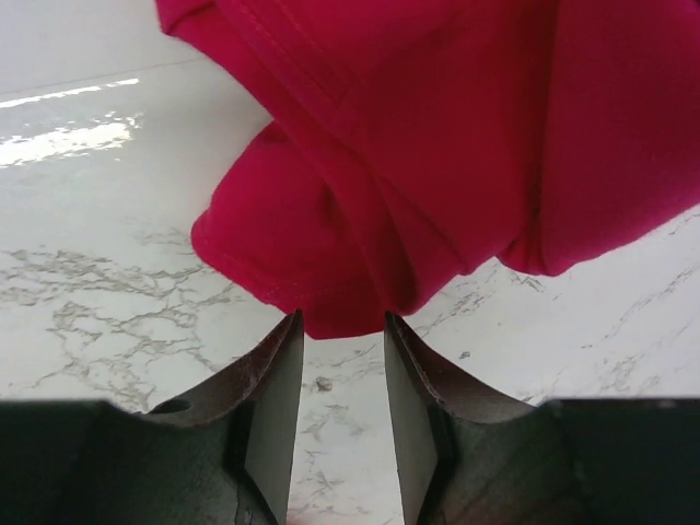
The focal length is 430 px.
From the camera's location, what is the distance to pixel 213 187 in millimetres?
156

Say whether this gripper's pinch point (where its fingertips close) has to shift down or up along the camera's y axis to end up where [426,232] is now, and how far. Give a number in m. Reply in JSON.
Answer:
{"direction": "up", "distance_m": 0.029}

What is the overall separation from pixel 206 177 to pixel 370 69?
0.074 metres

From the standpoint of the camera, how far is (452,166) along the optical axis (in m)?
0.113

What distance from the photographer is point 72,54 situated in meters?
0.124

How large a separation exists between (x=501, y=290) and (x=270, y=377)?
0.555 ft

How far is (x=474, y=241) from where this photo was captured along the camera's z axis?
0.118 metres

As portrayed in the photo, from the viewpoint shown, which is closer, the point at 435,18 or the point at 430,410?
the point at 430,410

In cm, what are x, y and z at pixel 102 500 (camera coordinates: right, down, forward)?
(-2.0, 2.0, 3.5)

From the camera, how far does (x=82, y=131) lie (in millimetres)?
134

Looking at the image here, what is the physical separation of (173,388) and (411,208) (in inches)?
5.81

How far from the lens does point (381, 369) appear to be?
23.2 cm

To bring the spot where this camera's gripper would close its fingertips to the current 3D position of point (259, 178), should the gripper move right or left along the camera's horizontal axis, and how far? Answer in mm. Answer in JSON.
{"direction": "left", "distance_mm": 26}

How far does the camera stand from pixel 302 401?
8.89 inches

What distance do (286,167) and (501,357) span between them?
0.189 meters

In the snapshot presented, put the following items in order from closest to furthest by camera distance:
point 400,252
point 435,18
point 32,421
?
point 32,421 → point 435,18 → point 400,252

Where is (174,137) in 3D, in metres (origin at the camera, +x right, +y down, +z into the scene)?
(-0.058, -0.042, 0.143)

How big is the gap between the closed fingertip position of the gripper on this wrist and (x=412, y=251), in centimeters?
4.3

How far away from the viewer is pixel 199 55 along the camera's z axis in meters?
0.133

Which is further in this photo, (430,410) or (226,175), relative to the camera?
(226,175)

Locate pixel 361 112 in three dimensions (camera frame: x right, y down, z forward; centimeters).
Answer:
(0.3, -3.9, 11.1)

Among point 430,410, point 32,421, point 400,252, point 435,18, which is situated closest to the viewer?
point 32,421

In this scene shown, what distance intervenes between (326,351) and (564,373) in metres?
0.177

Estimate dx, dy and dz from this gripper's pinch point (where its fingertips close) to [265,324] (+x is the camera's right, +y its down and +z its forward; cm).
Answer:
(-3.6, 0.7, 4.5)

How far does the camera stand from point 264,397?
0.265 feet

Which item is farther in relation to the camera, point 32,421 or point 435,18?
point 435,18

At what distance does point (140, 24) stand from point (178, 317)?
10.8cm
